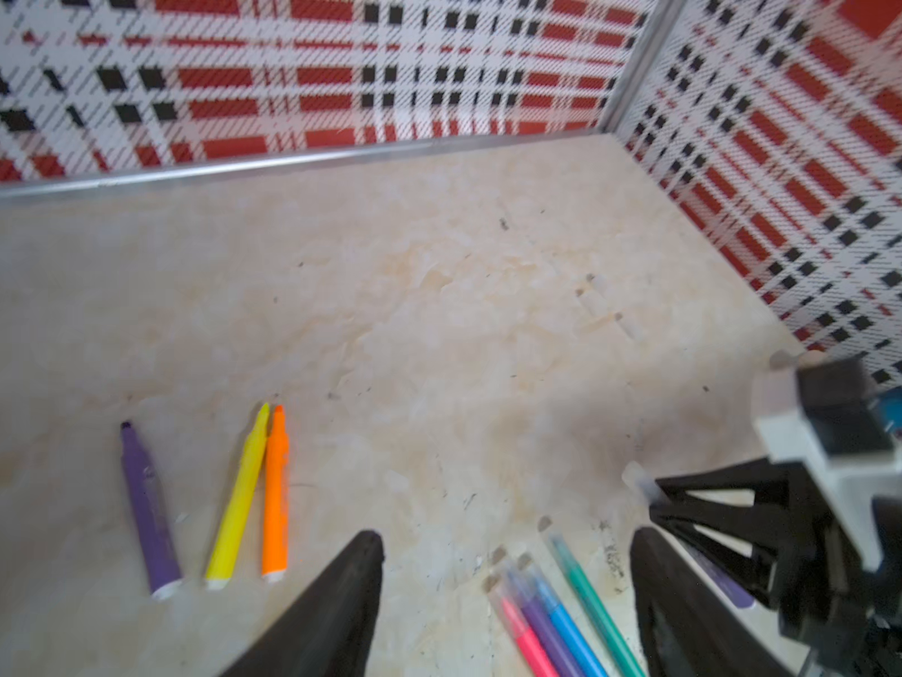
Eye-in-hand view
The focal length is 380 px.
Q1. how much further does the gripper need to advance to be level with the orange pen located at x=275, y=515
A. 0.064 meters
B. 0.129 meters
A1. B

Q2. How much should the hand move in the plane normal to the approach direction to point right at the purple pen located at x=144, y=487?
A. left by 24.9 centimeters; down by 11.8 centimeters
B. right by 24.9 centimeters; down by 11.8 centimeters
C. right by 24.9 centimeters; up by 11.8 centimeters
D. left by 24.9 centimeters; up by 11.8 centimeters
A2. A

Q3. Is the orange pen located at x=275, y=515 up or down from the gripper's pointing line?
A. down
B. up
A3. A

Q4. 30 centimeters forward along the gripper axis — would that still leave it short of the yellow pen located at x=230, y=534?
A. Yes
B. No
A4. B

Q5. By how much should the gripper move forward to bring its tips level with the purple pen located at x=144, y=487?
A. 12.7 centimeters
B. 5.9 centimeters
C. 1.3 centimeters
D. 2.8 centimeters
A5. A

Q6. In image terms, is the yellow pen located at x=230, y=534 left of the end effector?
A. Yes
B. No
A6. A

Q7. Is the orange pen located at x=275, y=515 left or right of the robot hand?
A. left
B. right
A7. A

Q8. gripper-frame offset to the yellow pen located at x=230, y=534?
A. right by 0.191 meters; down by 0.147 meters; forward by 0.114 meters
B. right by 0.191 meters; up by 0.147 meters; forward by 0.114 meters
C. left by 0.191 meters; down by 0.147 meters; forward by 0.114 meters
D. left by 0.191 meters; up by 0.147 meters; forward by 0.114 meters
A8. C

